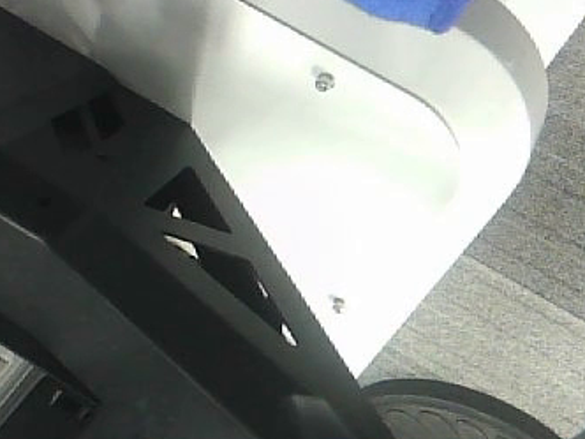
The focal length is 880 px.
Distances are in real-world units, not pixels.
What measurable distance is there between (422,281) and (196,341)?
22.3cm

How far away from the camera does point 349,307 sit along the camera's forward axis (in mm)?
586

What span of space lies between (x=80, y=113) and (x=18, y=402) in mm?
162

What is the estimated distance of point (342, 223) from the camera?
1.763 ft

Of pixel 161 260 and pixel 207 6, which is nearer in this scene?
pixel 161 260

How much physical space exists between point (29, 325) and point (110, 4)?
197mm

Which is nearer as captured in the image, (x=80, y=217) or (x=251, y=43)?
(x=80, y=217)

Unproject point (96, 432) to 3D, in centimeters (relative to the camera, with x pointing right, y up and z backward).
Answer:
(-2.4, -2.6, -10.5)

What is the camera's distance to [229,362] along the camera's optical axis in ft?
1.18

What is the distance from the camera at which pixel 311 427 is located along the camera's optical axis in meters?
0.11

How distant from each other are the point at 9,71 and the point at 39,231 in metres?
0.12

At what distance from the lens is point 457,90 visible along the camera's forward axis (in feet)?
1.49

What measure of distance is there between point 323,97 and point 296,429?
386mm

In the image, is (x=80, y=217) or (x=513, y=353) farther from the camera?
(x=513, y=353)

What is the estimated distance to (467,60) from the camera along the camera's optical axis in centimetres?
44.4

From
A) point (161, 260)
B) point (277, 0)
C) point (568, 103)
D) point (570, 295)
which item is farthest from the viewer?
point (570, 295)

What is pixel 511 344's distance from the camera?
4.934 ft

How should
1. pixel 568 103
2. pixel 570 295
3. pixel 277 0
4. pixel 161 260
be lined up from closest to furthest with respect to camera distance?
pixel 161 260 → pixel 277 0 → pixel 568 103 → pixel 570 295

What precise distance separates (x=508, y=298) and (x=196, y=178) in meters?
1.06

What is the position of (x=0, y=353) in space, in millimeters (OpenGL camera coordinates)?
(-137, -63, -404)

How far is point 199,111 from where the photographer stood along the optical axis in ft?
1.72

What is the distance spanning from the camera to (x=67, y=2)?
503 millimetres

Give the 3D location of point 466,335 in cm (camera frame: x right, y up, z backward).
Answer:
(29.3, -19.9, -153.8)
